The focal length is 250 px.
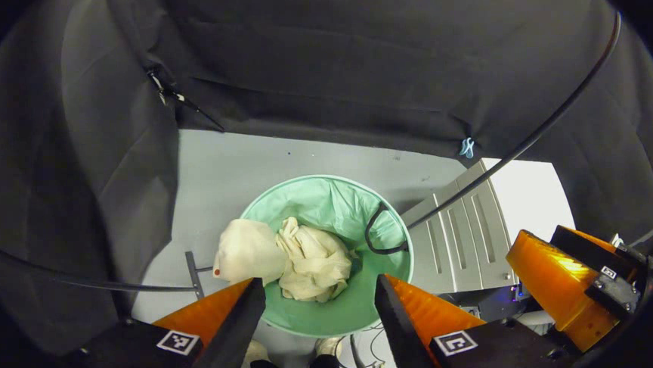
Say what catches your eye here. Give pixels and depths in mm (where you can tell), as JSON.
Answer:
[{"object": "round green laundry hamper", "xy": [329, 200], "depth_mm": 626}, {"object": "cream garment", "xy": [298, 257]}, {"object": "thin black hanger rail", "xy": [541, 128]}]

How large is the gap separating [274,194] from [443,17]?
0.831m

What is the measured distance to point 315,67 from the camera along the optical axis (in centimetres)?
78.4

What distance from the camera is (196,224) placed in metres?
0.930

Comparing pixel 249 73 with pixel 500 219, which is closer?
pixel 500 219

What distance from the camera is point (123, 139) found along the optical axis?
0.621 meters

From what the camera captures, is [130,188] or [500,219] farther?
[130,188]

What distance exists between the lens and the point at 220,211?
982 mm

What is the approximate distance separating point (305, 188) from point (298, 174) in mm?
569

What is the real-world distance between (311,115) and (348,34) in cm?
47.4

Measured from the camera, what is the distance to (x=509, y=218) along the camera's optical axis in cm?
49.5

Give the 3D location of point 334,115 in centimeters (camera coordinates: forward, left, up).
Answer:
(105.5, -3.7, 35.1)

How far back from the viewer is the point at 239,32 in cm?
60.2

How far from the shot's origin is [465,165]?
1.443m

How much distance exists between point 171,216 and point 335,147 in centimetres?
92.0

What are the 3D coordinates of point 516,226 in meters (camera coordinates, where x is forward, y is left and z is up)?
(0.488, -0.506, -0.131)

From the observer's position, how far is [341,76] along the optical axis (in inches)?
32.86

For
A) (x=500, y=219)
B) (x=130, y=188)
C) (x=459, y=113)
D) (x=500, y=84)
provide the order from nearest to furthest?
(x=500, y=219)
(x=130, y=188)
(x=500, y=84)
(x=459, y=113)
